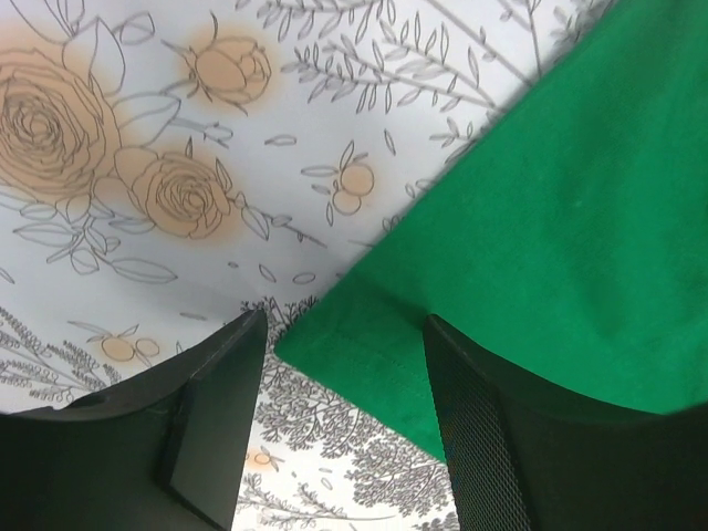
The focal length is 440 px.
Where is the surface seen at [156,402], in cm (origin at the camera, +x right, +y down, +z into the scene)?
(-3.2, 2.2, 7.2)

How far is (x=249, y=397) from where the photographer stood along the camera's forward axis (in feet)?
0.42

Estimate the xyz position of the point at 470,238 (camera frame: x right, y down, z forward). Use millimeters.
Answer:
(40, -10, 137)

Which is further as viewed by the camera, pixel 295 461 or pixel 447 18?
pixel 295 461

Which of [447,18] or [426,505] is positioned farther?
[426,505]

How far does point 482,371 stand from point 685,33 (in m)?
0.10

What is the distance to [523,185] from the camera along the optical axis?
128 millimetres

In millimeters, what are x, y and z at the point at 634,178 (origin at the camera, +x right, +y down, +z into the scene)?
(84, -26, 125)

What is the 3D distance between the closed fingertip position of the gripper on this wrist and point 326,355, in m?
0.02

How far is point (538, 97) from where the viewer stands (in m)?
0.12

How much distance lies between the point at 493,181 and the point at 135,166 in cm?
10.4

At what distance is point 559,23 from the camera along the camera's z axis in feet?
0.35

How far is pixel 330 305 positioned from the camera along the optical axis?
149 millimetres

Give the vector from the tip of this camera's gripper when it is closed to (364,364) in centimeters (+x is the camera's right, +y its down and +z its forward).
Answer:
(0.8, 1.7, 1.1)

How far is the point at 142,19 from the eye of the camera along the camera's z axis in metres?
0.11

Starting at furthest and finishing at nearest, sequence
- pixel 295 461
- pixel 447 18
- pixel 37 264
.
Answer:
1. pixel 295 461
2. pixel 37 264
3. pixel 447 18

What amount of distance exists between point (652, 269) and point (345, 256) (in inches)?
3.94

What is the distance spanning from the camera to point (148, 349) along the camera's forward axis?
157 millimetres

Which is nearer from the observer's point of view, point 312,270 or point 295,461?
point 312,270

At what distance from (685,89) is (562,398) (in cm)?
9.5

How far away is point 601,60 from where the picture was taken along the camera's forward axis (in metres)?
0.11

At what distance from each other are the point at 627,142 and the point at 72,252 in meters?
0.17

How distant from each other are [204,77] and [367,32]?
0.04 metres

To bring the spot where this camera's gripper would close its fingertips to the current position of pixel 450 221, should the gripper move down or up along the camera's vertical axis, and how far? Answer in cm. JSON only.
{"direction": "up", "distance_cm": 3.3}

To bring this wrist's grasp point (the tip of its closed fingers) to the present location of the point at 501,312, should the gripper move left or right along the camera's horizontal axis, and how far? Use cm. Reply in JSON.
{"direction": "right", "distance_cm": 5.6}

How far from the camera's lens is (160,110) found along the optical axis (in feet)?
0.38

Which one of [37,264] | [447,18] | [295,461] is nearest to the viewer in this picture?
[447,18]
